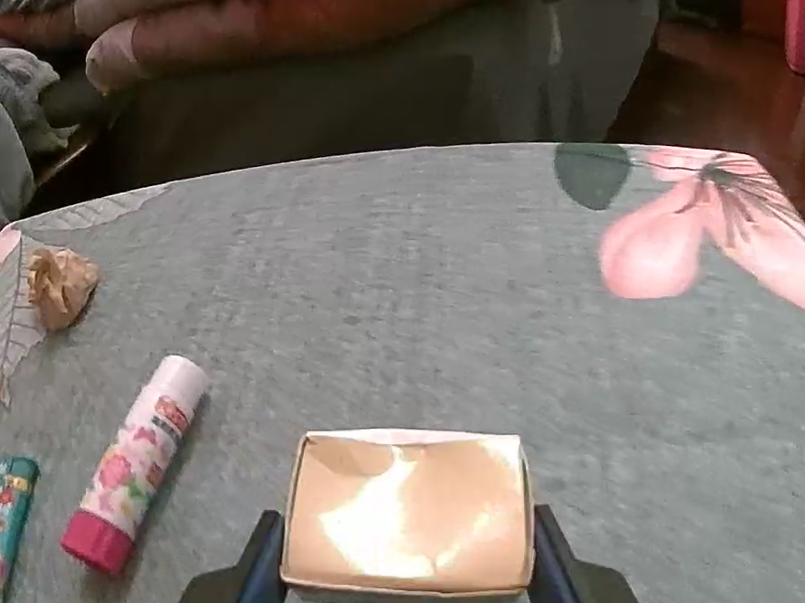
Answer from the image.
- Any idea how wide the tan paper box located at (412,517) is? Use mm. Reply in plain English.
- The tan paper box located at (412,517) is approximately 51 mm in width.
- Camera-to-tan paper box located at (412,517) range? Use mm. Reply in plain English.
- Seen from the camera, the tan paper box located at (412,517) lies at a depth of 112 mm.
